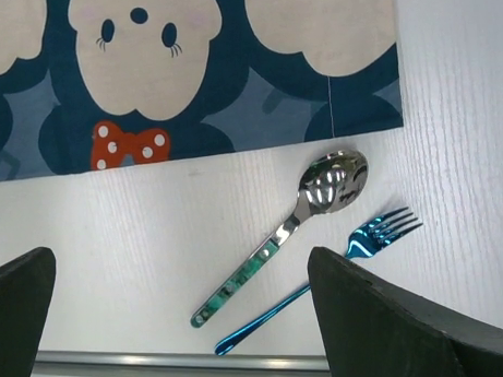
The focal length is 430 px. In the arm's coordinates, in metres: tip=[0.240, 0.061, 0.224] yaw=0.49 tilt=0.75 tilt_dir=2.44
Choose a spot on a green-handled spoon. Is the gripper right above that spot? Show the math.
Green-handled spoon: pixel (333, 183)
Going straight down, the gripper lands at: (269, 174)
Gap right in the image: about 0.051 m
Gap up in the image: about -0.001 m
Image right, in the arm's axes = (cos(yaw), sin(yaw)) = (cos(0.49), sin(0.49)) = (0.882, 0.471)
Image up, in the arm's axes = (-sin(yaw), cos(yaw)) = (-0.471, 0.882)
Move = gap right * image right + gap up * image up = 0.051 * (0.882, 0.471) + (-0.001) * (-0.471, 0.882) = (0.045, 0.023) m
New position = tip + move = (0.240, 0.061) + (0.045, 0.023) = (0.285, 0.084) m
Length of the move = sqrt(0.045^2 + 0.023^2) = 0.051 m
Lined up (within 0.02 m)? 0.051 >= 0.02, so no
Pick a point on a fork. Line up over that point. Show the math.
Fork: pixel (383, 230)
Going straight down, the gripper lands at: (269, 174)
Gap right in the image: about 0.090 m
Gap up in the image: about -0.040 m
Image right, in the arm's axes = (cos(yaw), sin(yaw)) = (cos(0.49), sin(0.49)) = (0.882, 0.471)
Image up, in the arm's axes = (-sin(yaw), cos(yaw)) = (-0.471, 0.882)
Move = gap right * image right + gap up * image up = 0.090 * (0.882, 0.471) + (-0.040) * (-0.471, 0.882) = (0.098, 0.007) m
New position = tip + move = (0.240, 0.061) + (0.098, 0.007) = (0.338, 0.068) m
Length of the move = sqrt(0.098^2 + 0.007^2) = 0.098 m
Already lined up (within 0.02 m)? 0.098 >= 0.02, so no
